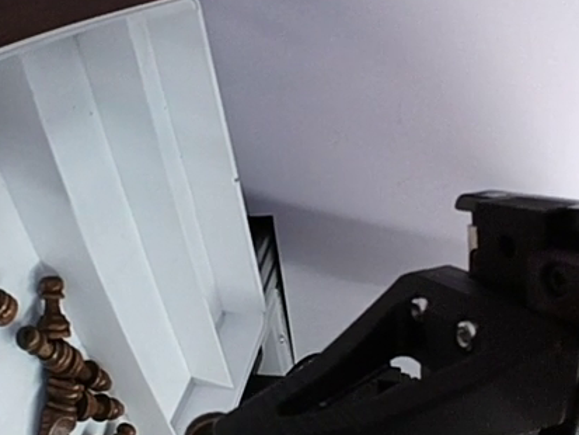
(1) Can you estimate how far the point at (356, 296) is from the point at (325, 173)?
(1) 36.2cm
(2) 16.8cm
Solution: (2) 16.8cm
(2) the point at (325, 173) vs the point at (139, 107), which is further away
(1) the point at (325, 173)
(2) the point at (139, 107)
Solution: (1) the point at (325, 173)
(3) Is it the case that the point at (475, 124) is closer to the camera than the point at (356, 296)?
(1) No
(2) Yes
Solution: (2) Yes
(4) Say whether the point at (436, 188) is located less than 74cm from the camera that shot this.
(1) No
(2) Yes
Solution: (2) Yes
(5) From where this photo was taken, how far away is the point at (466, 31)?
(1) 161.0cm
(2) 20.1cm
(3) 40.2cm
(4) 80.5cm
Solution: (3) 40.2cm
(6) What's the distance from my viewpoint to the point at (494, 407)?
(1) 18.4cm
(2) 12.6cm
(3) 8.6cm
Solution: (3) 8.6cm
